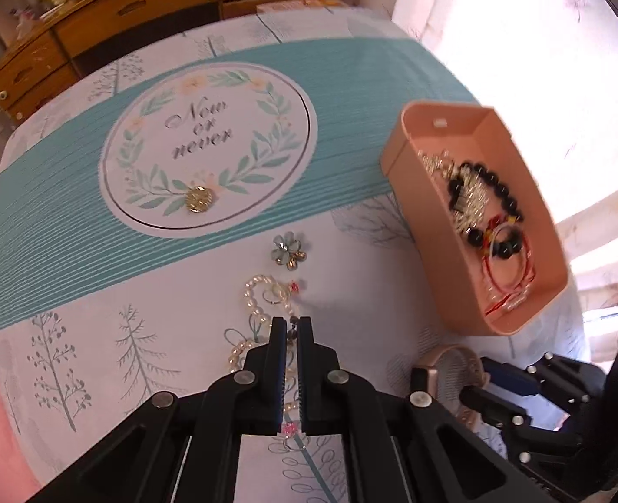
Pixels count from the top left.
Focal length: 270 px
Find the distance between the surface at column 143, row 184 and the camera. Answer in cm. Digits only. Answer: 17.6
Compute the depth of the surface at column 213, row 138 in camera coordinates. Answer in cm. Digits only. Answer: 19.3
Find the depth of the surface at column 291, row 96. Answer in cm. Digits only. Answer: 21.3
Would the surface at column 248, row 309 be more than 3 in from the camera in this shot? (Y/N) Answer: Y
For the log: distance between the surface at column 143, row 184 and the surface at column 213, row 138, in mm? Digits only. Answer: 68
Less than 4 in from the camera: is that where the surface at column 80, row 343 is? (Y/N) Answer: N
